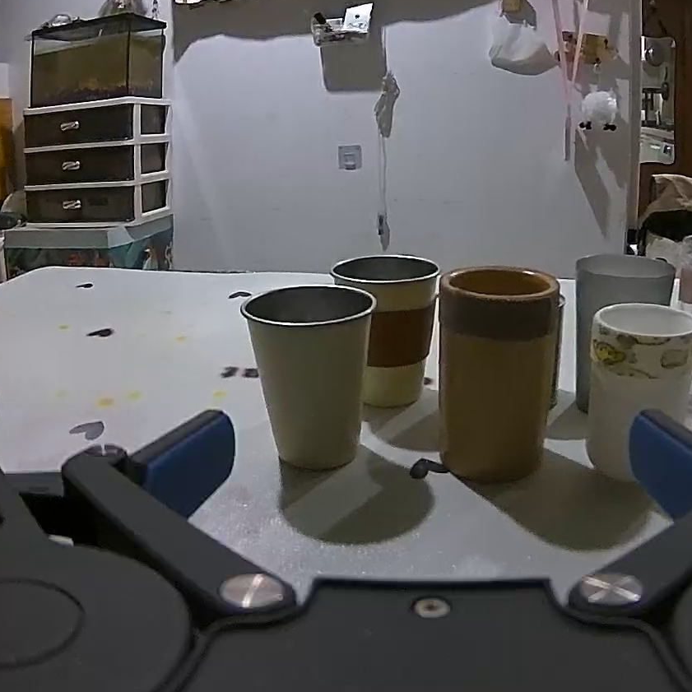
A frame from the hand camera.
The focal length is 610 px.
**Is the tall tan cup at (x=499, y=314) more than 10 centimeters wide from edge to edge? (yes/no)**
No

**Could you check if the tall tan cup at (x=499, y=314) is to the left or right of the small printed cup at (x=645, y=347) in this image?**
Left

